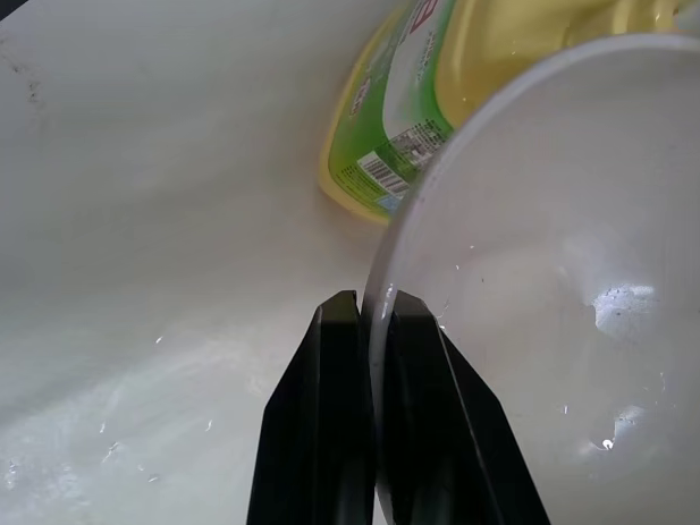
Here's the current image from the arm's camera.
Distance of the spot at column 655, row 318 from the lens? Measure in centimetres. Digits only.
13.7
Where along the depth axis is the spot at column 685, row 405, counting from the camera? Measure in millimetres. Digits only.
136
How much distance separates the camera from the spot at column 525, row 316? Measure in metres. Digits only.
0.132
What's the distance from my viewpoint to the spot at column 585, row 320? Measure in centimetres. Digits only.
13.6
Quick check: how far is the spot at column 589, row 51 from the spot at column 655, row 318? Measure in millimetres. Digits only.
94
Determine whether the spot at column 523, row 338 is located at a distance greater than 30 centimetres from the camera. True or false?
false
